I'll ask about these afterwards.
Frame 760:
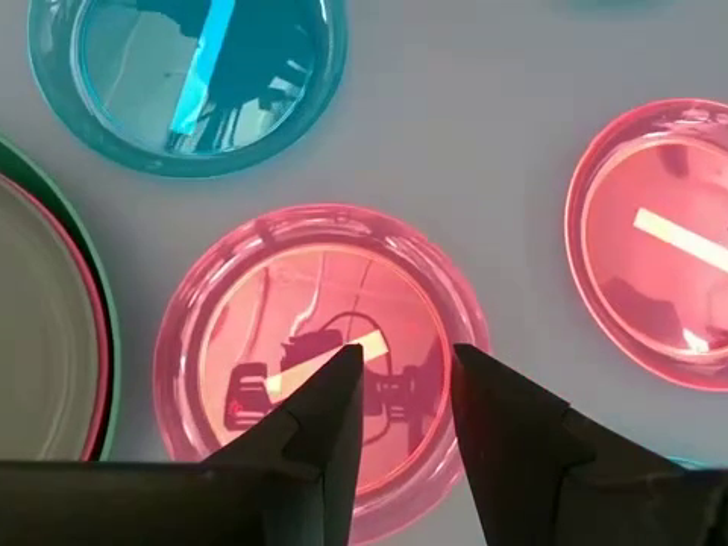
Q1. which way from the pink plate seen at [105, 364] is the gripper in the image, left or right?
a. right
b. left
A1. a. right

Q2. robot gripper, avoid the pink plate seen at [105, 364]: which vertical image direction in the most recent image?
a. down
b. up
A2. b. up

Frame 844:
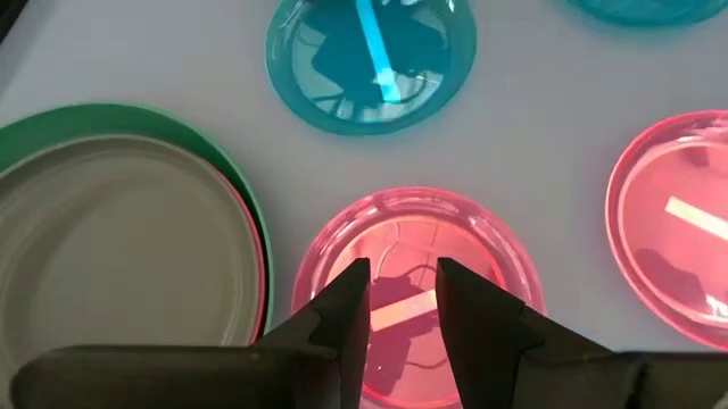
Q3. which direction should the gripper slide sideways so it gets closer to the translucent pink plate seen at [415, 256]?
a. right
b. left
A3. a. right

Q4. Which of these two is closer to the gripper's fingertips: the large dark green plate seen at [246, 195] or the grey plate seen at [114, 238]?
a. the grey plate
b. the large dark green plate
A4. b. the large dark green plate

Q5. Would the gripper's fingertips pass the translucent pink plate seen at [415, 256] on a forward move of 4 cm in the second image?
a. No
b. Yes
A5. a. No

